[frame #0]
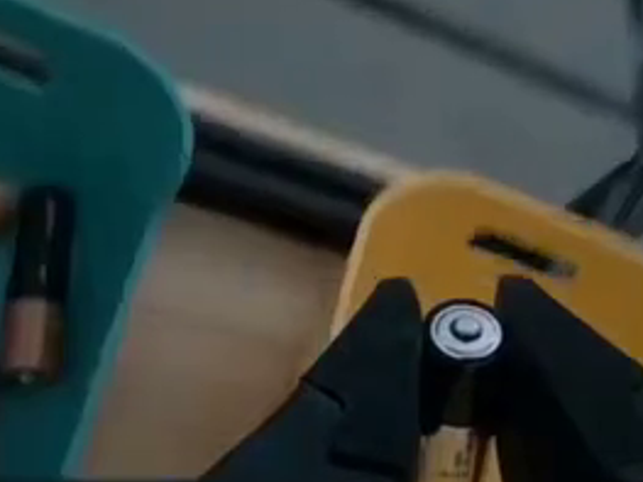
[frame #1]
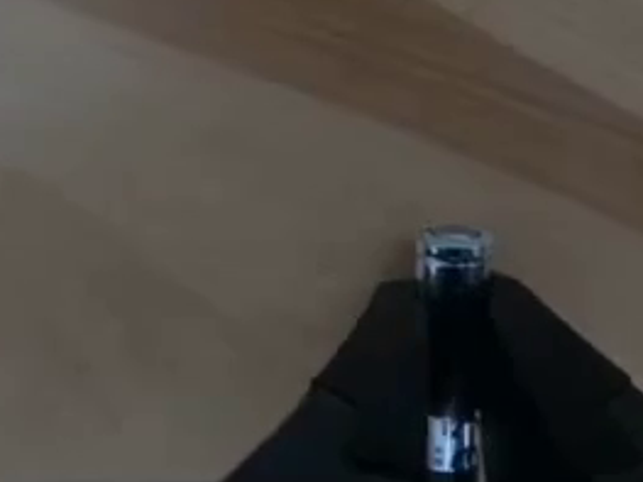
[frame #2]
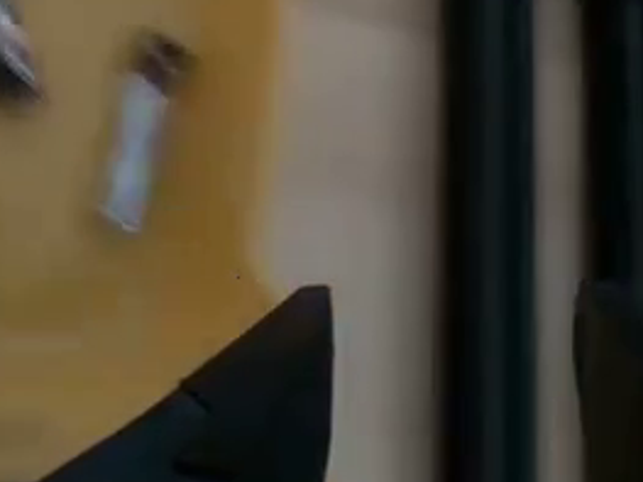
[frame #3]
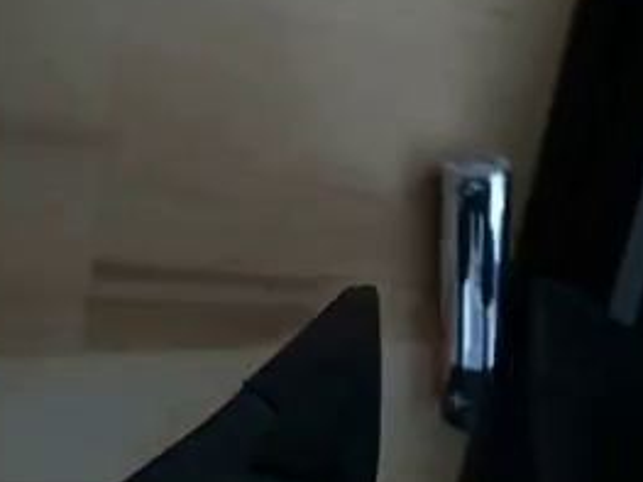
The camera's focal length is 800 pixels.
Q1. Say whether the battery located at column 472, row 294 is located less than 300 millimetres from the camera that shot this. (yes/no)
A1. Yes

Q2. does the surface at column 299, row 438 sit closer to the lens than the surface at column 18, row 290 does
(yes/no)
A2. Yes

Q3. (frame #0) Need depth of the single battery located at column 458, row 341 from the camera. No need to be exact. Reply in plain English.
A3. Maybe 92 millimetres.

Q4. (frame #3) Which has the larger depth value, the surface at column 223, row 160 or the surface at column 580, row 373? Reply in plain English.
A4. The surface at column 223, row 160 is further away.

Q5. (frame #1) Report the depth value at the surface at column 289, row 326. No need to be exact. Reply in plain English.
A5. About 105 millimetres from the camera.

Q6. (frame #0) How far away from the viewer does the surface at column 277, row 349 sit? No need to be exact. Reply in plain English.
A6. Looks like 225 millimetres.

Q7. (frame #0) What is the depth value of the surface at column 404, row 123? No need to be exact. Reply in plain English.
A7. The depth is 1420 millimetres.

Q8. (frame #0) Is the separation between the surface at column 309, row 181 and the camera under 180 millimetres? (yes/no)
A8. No

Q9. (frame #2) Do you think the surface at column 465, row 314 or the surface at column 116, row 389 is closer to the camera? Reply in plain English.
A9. The surface at column 116, row 389.

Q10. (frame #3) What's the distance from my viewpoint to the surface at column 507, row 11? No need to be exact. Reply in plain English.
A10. Estimated at 111 millimetres.

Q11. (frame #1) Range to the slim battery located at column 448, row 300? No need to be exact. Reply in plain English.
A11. Estimated at 100 millimetres.

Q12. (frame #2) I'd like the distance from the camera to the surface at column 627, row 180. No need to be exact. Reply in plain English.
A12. Maybe 226 millimetres.

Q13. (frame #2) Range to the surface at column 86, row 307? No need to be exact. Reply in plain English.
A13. It's 177 millimetres away.

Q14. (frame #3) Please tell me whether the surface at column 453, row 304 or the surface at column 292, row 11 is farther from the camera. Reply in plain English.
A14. The surface at column 453, row 304 is the more distant one.

